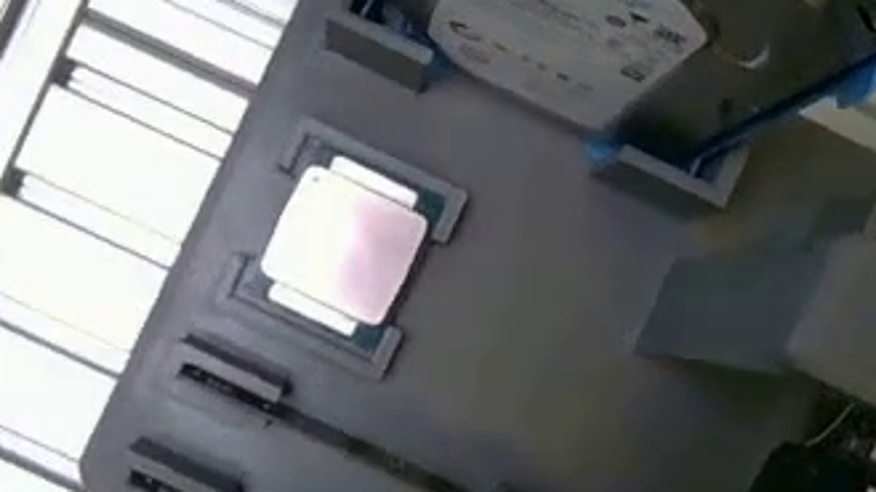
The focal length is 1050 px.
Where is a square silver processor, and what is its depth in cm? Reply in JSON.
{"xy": [347, 240], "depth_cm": 32.0}
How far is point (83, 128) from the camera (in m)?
0.341
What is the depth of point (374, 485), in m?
0.334
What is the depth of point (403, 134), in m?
0.333
